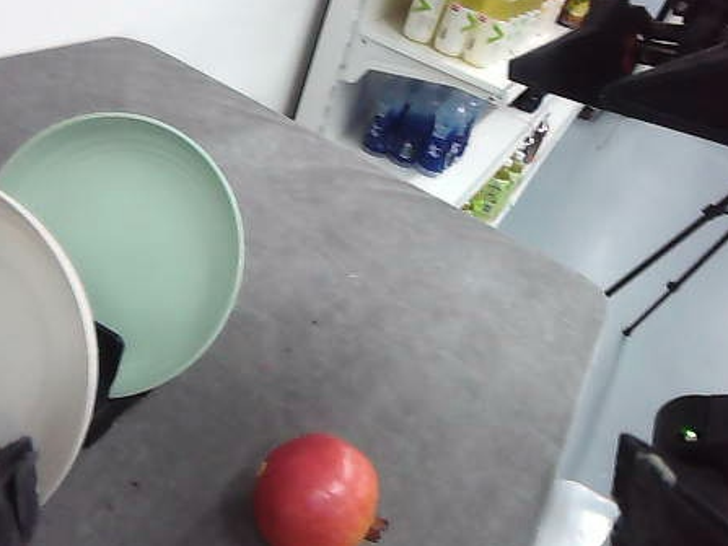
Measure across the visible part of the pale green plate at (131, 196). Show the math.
True span ≈ 20.3 cm
Opposite edges: (75, 117), (203, 351)
Span in the image = sqrt((203 - 75)^2 + (351 - 117)^2) = 267 px
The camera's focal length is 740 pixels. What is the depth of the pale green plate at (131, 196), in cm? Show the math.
Depth = focal length * true span / span in the image = 740 * 20.3 / 267 = 56.3 cm
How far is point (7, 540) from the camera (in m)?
0.104
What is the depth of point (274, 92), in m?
1.725
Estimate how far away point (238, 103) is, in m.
1.078
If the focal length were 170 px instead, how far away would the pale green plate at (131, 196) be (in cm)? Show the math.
Depth = focal length * true span / span in the image = 170 * 20.3 / 267 = 12.9 cm
